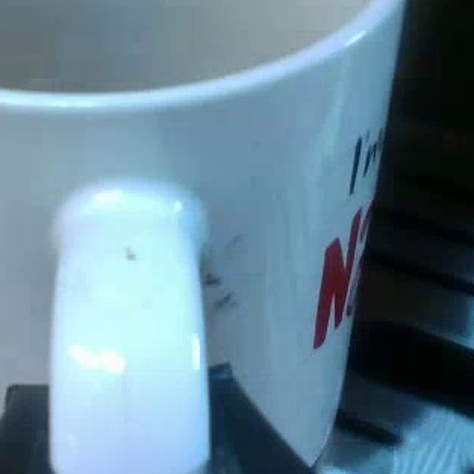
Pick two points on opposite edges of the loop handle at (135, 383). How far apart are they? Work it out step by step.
Actual size ≈ 1.6 cm
Endpoints: (50, 383), (208, 383)
Size in pixels = 208 − 50 = 158 px
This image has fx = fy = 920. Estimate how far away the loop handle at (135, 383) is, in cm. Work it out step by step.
Distance from the camera = focal length × actual size / size in pixels = 920 × 1.6 / 158 = 9.3 cm
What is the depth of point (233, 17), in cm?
17.7
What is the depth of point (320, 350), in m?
0.16
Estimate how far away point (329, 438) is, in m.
0.19
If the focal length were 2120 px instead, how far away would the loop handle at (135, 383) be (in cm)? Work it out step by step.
Distance from the camera = focal length × actual size / size in pixels = 2120 × 1.6 / 158 = 21.5 cm
